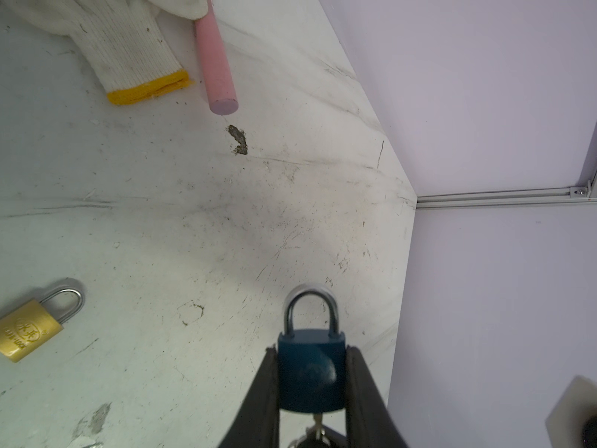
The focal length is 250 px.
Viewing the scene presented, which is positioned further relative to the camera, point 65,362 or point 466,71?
point 466,71

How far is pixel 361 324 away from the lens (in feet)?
1.606

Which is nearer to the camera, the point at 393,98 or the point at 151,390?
the point at 151,390

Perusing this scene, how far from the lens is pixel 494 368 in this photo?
1.773 feet

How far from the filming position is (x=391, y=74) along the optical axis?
464 millimetres

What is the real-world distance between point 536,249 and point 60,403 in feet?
2.731

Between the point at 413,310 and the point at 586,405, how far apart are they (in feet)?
2.176

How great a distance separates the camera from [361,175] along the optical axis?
488mm

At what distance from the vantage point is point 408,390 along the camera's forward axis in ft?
2.059

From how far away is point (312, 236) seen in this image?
372 mm

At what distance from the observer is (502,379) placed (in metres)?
0.525

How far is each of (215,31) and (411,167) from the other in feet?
1.932

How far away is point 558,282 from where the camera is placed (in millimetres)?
526

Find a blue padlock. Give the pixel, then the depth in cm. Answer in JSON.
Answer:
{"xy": [311, 374], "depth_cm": 7.9}

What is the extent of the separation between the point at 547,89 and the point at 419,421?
696 millimetres

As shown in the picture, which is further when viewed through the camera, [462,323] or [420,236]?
[420,236]

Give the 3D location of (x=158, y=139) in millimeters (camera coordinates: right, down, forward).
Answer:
(-117, -67, 220)

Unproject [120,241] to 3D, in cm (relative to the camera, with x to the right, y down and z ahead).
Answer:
(-13.5, 1.2, 20.2)
